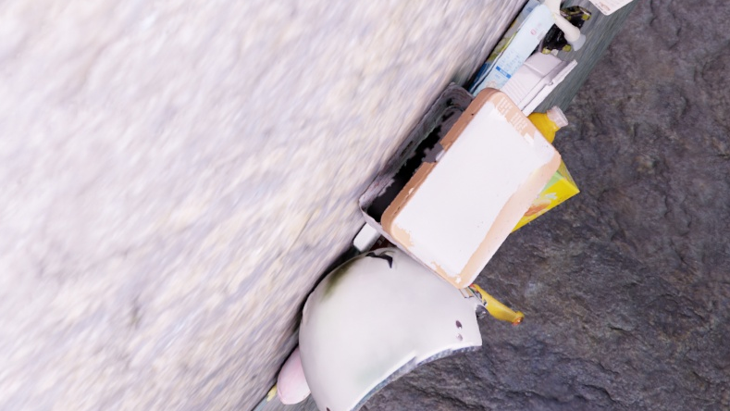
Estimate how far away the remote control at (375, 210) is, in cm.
102.3
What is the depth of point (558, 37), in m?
1.25
